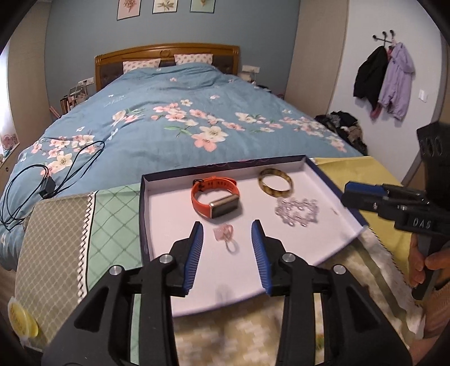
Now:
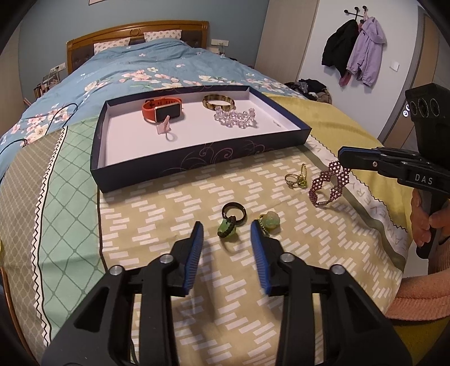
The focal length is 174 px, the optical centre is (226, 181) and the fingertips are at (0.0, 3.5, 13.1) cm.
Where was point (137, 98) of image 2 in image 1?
[182, 174]
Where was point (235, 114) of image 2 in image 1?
[296, 204]
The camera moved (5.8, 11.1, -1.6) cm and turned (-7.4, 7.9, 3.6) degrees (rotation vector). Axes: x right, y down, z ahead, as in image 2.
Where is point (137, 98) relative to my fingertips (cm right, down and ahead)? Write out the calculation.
In image 1: (182, 174)
Lens distortion: too large to triangulate
Estimated depth ≈ 25.2 cm
Right of the camera ≈ -15.9 cm
Down from the camera ≈ -14.7 cm
Offset = (right, down, depth) − fingertips = (-15.9, -14.7, 25.2) − (0.0, 3.5, 13.1) = (-15.9, -18.2, 12.1) cm
Would the fingertips close on that exact spot? no
